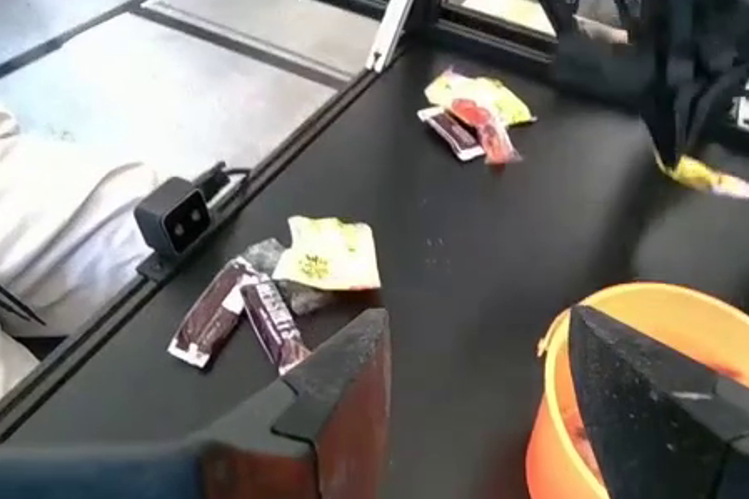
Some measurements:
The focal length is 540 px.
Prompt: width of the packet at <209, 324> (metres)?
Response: around 0.033 metres

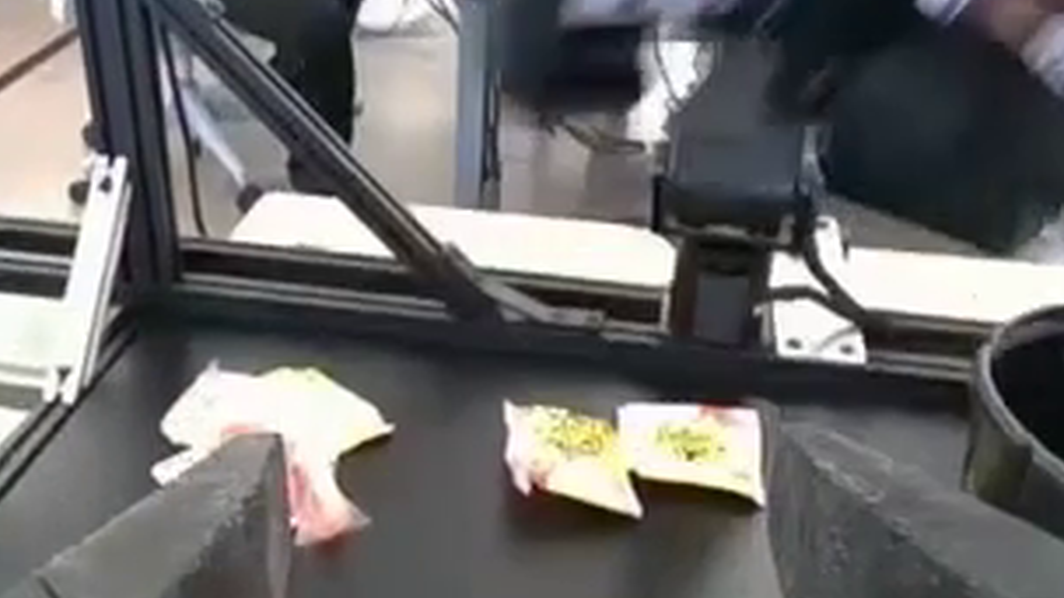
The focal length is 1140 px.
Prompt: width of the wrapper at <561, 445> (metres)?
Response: around 0.064 metres

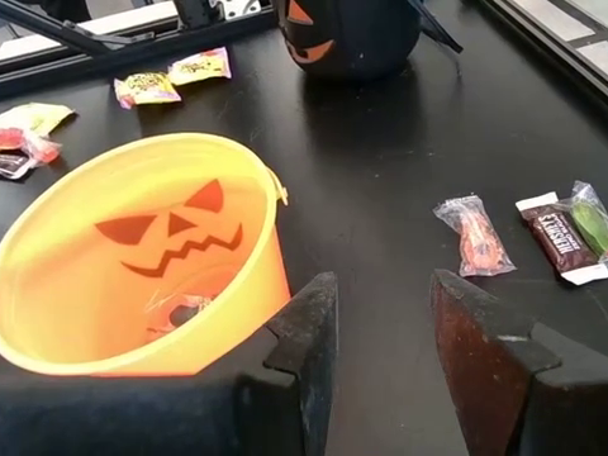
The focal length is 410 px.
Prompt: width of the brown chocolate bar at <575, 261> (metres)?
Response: around 0.026 metres

